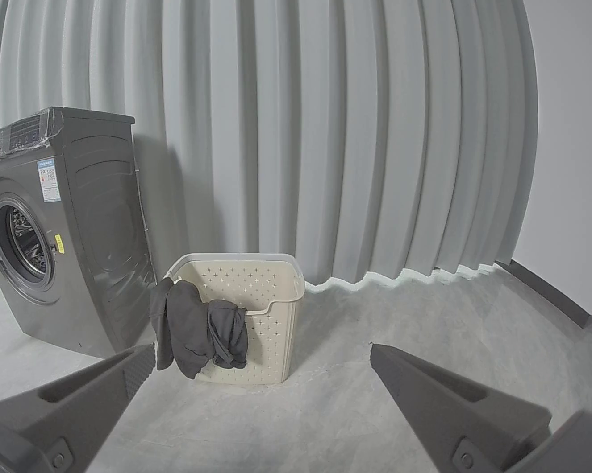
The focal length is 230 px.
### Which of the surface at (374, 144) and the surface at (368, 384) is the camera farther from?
the surface at (374, 144)

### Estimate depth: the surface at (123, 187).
66.5 cm

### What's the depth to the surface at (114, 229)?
62.3 cm

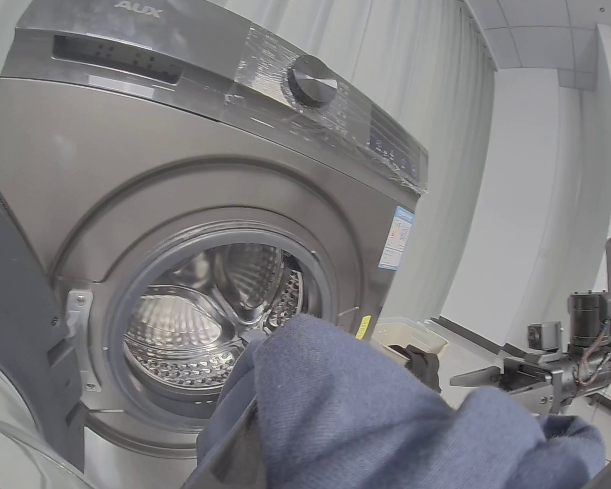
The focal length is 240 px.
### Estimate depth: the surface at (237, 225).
25.8 cm

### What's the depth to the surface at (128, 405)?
22.3 cm

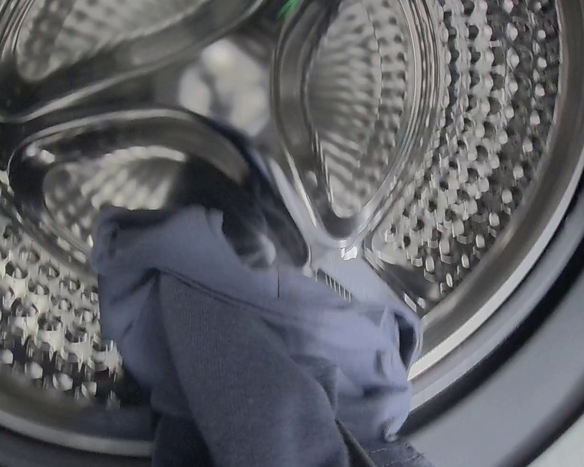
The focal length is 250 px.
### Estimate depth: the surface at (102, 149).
20.5 cm

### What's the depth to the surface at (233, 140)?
24.5 cm

